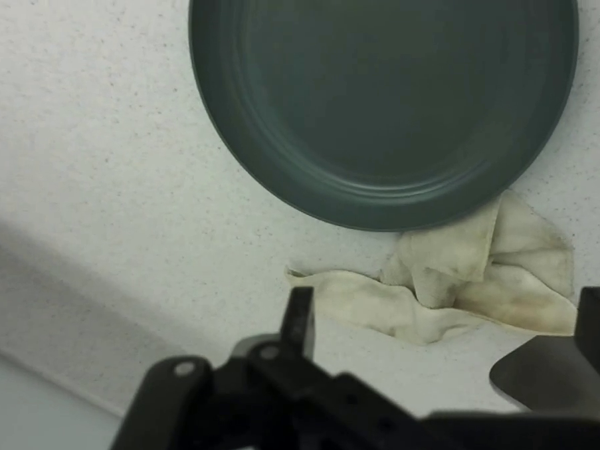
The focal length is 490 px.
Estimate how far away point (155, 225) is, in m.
0.480
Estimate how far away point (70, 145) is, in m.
0.444
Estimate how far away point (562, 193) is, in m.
0.379
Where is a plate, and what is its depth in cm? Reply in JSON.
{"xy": [387, 86], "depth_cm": 35.2}
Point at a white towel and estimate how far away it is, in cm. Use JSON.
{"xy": [446, 282], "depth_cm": 41.1}
